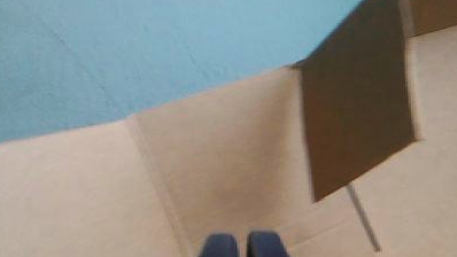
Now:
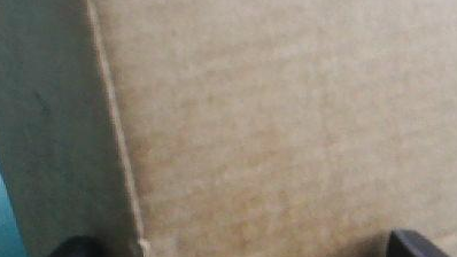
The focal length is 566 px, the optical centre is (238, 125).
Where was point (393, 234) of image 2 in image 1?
on the gripper
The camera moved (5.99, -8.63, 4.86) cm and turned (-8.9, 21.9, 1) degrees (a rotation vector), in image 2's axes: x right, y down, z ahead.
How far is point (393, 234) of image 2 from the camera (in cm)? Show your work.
Same point in image 1: it moves with the camera, so can't triangulate
Estimated depth ≈ 11.3 cm
